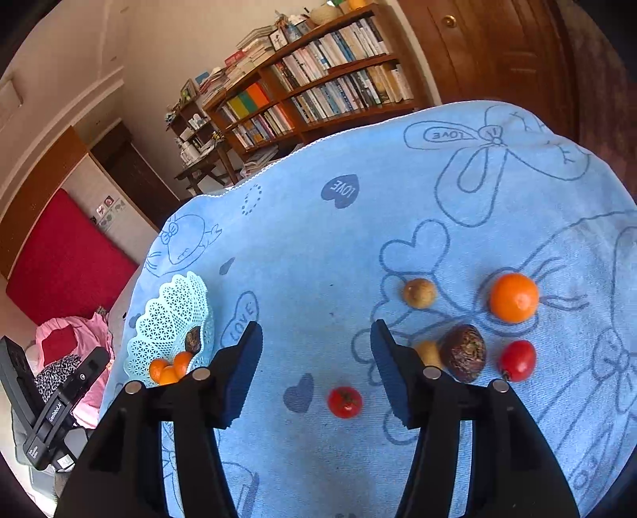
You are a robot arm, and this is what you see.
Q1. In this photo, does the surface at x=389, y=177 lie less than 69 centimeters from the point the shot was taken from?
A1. Yep

